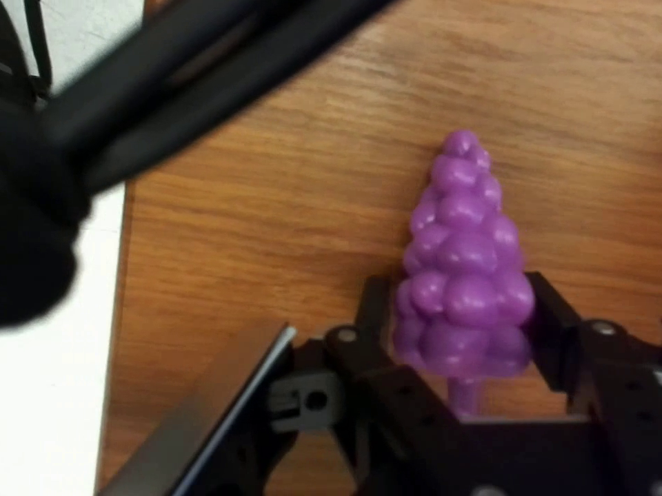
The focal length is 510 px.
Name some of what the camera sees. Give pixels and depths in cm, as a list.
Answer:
- grapes (467,295): 12.6 cm

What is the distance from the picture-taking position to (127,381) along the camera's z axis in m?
0.17

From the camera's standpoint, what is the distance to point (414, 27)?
15.9 centimetres

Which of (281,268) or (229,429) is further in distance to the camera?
(281,268)

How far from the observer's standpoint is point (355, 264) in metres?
0.17

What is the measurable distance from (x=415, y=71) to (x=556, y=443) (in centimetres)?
11.8

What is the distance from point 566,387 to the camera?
12.7 cm

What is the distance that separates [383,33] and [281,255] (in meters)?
0.08

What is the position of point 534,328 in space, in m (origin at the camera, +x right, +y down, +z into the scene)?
(0.059, 0.023, 0.143)

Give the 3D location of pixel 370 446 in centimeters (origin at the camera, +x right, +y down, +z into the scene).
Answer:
(0.8, 4.1, 10.5)

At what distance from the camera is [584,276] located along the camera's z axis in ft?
0.55

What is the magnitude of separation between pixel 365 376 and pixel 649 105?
136 millimetres

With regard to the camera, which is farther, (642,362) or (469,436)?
(642,362)

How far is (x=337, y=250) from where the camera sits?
0.542 feet

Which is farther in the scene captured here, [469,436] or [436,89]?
[436,89]

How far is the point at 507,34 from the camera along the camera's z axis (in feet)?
0.52

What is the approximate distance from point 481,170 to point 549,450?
8.4 cm

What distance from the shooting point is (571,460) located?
0.08m
